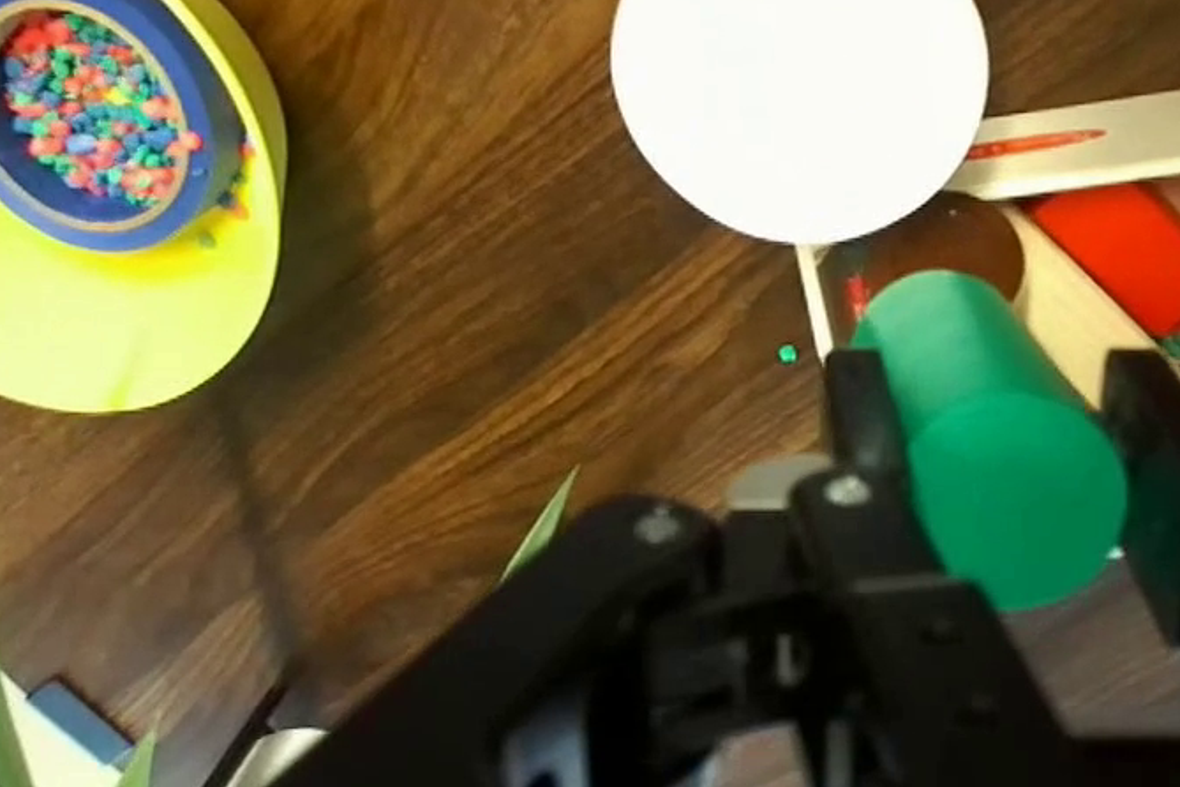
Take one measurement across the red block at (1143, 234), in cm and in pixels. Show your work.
True size ≈ 3.2 cm
Endpoints: (1097, 281), (1170, 207)
Size in the image = √((1170 - 1097)² + (281 - 207)²) = 104 px
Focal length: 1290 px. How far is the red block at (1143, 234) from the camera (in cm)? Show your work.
Distance = focal length · true size / size in the image = 1290 · 3.2 / 104 = 39.7 cm
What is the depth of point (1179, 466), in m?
0.138
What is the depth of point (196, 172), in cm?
43.8
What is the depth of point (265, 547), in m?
0.550
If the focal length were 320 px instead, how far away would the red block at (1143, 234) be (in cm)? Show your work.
Distance = focal length · true size / size in the image = 320 · 3.2 / 104 = 9.8 cm
